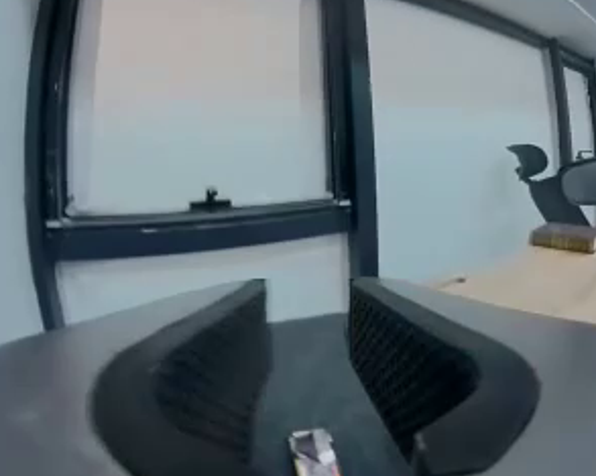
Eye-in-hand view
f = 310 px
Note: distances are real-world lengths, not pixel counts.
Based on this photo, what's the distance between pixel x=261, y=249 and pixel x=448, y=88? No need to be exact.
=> 978 millimeters
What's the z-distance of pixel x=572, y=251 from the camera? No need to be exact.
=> 785 millimeters
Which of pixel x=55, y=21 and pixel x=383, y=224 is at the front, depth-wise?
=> Pixel x=55, y=21
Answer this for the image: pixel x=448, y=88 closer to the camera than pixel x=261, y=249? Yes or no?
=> No
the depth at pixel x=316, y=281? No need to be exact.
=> 1027 millimeters
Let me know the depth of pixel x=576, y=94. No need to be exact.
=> 1633 millimeters
